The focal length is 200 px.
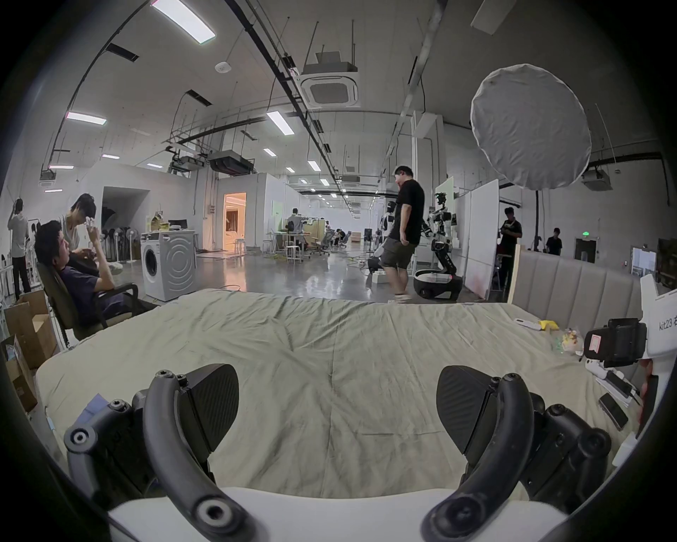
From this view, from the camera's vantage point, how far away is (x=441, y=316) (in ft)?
2.772

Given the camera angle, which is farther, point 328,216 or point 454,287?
point 328,216

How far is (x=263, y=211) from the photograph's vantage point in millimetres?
6606

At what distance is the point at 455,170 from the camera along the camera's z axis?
5.558 meters

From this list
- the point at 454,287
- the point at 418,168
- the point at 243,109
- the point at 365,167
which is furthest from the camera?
the point at 365,167

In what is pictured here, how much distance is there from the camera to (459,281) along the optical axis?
2513mm

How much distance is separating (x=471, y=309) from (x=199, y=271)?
4.975m

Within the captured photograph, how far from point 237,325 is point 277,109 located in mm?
4508

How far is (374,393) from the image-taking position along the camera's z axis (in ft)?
1.307

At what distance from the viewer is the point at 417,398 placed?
374 millimetres

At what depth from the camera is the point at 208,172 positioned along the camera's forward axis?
5.751 meters

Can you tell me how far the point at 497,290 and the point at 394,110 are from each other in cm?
569.2

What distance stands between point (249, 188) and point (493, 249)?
740.9 cm

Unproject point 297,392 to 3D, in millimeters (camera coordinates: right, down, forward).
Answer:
(-91, 269, 391)

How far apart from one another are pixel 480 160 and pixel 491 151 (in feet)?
22.914

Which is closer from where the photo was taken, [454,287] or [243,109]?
[454,287]

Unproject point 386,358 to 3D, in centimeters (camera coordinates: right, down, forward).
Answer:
(14.1, 25.4, 54.3)

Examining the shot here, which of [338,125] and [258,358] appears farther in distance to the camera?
[338,125]

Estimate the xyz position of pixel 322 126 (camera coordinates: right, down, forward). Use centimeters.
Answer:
(-58.4, -508.3, 585.3)

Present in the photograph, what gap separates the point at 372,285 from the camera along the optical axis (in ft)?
11.465

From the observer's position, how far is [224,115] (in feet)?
13.012

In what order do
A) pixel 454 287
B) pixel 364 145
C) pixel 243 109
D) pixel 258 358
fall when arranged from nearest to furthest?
1. pixel 258 358
2. pixel 454 287
3. pixel 243 109
4. pixel 364 145

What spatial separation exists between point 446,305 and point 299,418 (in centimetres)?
96.2
